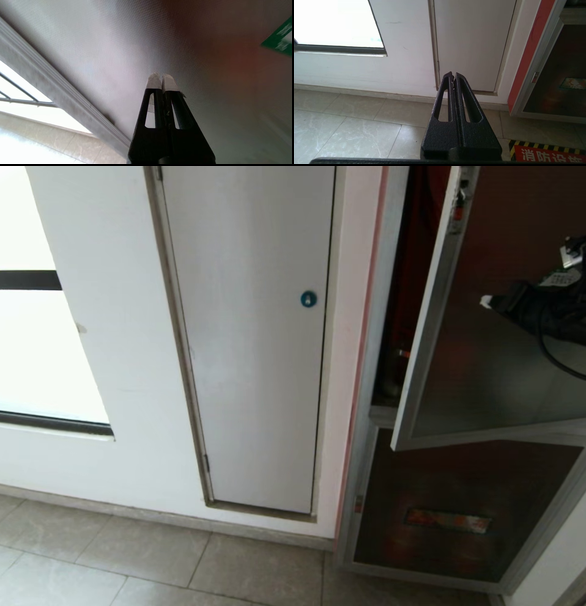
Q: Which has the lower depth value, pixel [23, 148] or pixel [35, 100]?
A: pixel [35, 100]
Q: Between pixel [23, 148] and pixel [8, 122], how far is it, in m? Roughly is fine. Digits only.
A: 1.4
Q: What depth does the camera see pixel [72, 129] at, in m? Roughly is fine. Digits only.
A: 2.1
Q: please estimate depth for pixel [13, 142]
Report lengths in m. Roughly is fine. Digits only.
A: 2.8
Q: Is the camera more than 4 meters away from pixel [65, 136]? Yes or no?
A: No
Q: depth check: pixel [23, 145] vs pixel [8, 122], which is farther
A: pixel [8, 122]
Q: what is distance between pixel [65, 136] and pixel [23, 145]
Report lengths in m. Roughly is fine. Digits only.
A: 0.9
